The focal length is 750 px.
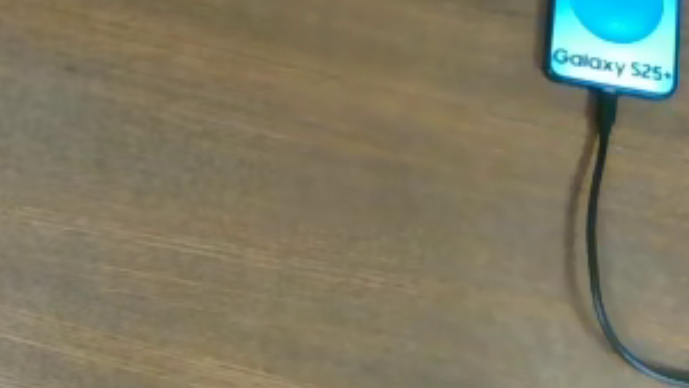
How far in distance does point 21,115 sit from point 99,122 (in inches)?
1.58

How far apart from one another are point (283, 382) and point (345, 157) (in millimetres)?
121

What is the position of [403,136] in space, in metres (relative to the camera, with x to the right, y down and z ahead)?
(0.031, -0.031, 0.408)

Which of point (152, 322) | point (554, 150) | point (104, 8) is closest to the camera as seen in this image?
point (152, 322)

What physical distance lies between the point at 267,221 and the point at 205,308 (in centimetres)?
5.5

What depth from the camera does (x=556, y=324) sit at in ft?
1.312

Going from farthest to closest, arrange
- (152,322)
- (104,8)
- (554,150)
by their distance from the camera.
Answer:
(554,150) → (104,8) → (152,322)

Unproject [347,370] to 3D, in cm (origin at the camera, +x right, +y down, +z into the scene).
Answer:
(0.1, 8.9, 37.5)

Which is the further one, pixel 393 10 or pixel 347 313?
pixel 393 10

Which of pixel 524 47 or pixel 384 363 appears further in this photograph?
pixel 524 47

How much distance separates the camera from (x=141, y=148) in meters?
0.381

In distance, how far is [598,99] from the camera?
43.3 cm

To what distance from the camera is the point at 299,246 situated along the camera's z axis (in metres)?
0.384

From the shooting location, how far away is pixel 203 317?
0.368 meters

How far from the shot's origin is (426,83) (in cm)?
41.7

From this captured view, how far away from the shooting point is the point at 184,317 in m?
0.366

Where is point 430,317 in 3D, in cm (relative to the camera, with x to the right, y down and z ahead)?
(4.3, 6.4, 38.9)

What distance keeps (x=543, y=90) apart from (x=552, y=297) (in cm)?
11.5

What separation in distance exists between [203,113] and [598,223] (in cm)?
22.1

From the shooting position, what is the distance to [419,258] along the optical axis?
0.394 m

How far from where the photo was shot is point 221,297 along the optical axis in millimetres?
372

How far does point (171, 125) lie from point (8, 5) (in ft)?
0.360

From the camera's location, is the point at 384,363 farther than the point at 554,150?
No
